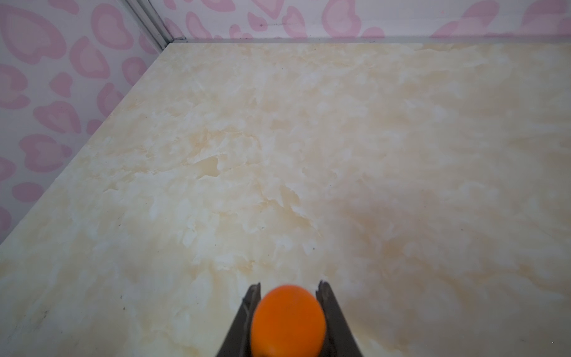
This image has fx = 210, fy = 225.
I want to know how far pixel column 42, row 238 is from the camera. [mm]
Roughly 283 mm from the viewpoint.
I want to know how far pixel column 371, row 32 is from the camera. [mm]
Roughly 304 mm from the viewpoint.
I want to know how far pixel column 514, row 91 is from the camera. [mm]
Roughly 198 mm from the viewpoint.
I want to know how far pixel column 87, row 242 is from the camera. [mm]
Roughly 259 mm from the viewpoint.
I want to know how far pixel column 195, row 40 is from the camera. [mm]
Roughly 434 mm from the viewpoint.
